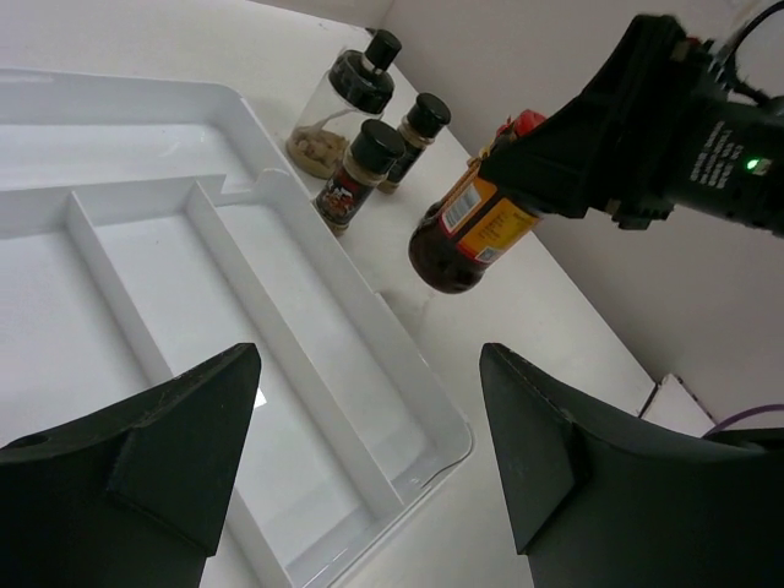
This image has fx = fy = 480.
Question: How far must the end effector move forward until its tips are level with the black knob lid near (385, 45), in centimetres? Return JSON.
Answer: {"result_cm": 33.3}

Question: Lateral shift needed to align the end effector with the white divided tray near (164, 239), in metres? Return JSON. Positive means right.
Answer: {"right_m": -0.148}

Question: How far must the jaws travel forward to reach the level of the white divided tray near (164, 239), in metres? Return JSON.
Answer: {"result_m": 0.162}

